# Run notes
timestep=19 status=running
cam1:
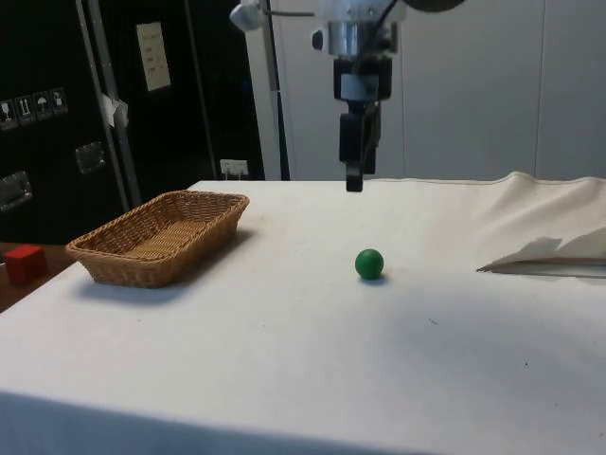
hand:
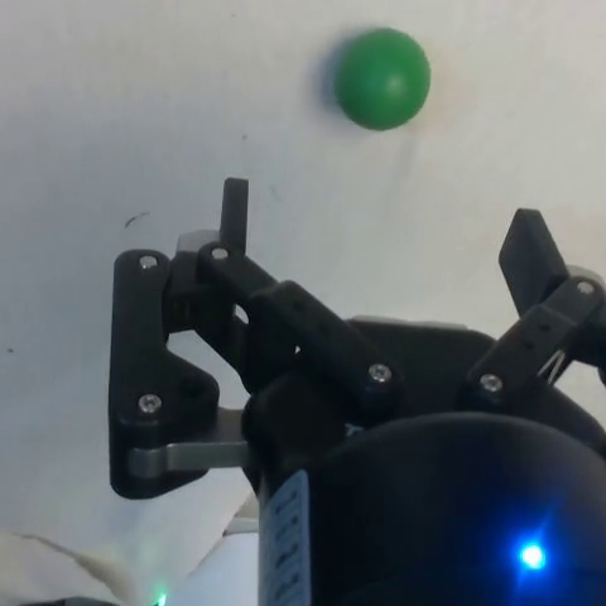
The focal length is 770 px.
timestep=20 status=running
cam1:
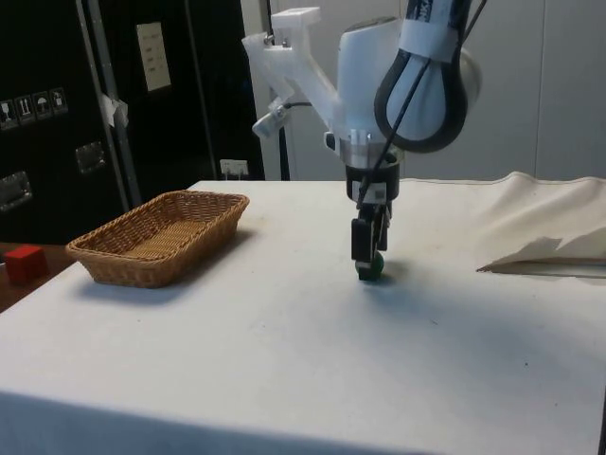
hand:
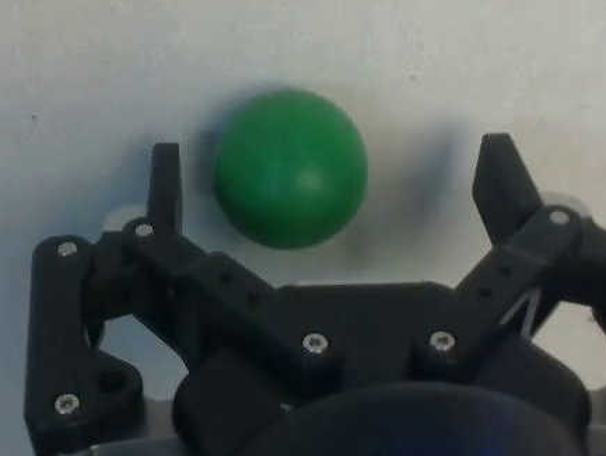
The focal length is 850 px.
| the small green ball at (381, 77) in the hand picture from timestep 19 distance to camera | 333 millimetres. |
